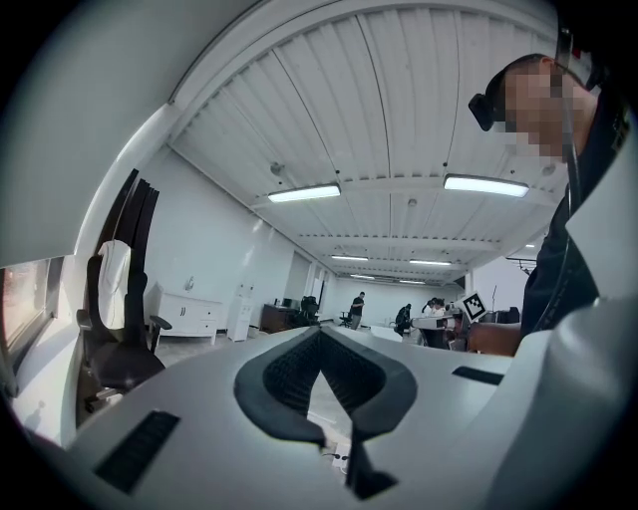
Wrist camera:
### What distance separates the point at (x=342, y=140) from the camera?
A) 0.51 m B) 1.56 m C) 0.89 m
B

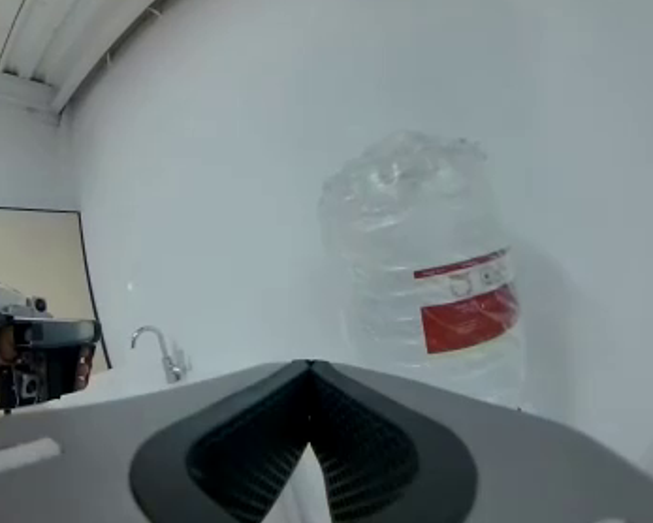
### What distance separates the point at (x=202, y=239) from the camera?
A) 0.56 m B) 0.30 m C) 0.16 m D) 1.05 m
D

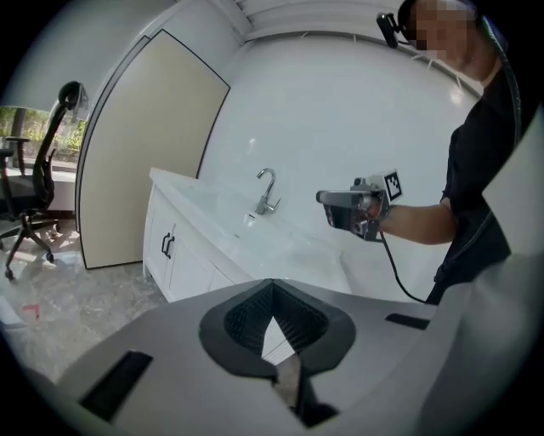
### What distance separates the point at (x=219, y=146) from the camera?
A) 1.01 m B) 2.41 m C) 3.72 m D) 1.56 m
A

